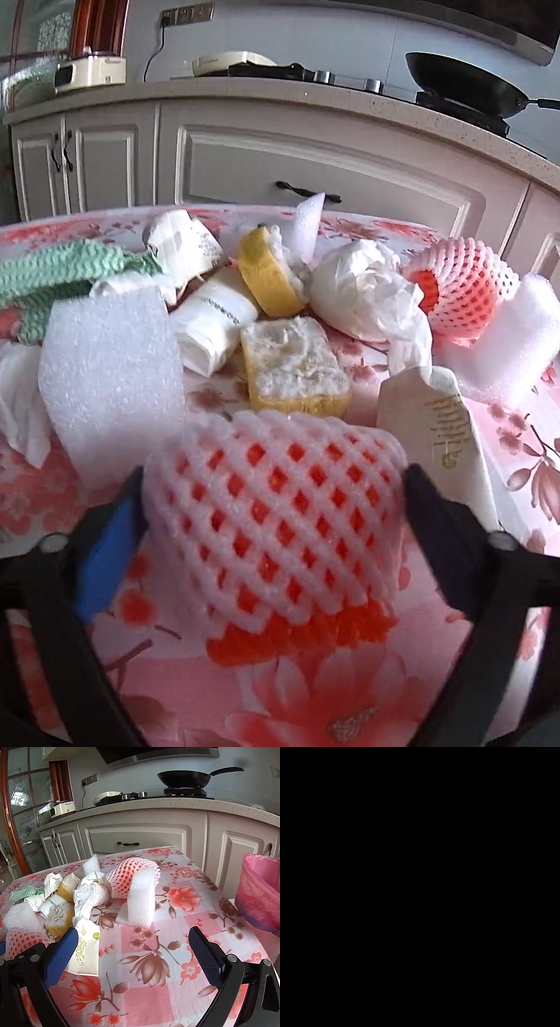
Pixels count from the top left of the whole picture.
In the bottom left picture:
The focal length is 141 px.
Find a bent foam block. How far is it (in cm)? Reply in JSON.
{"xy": [139, 899], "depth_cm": 19.8}
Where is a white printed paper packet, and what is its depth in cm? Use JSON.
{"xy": [84, 949], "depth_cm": 17.2}
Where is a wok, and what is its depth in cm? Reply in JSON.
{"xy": [184, 778], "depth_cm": 48.4}
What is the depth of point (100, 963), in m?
0.19
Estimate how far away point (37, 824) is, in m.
1.25
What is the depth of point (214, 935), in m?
0.20
